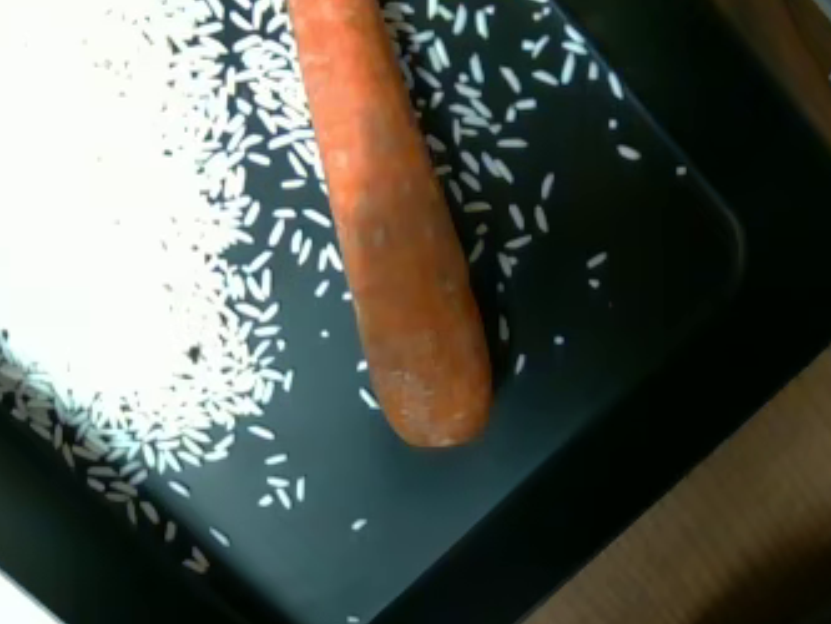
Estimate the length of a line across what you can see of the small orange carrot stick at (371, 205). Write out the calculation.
Physical span ~ 2.5 cm
Edge pixels: (333, 215), (440, 189)
Apparent span = sqrt((440 - 333)**2 + (215 - 189)**2) = 110 px
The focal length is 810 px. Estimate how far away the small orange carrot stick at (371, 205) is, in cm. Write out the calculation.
Depth = focal length * physical span / apparent span = 810 * 2.5 / 110 = 18.4 cm
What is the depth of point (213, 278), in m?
0.199
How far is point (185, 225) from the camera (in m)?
0.196
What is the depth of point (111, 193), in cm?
19.4
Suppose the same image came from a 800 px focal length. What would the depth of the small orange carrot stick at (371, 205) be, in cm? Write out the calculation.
Depth = focal length * physical span / apparent span = 800 * 2.5 / 110 = 18.2 cm
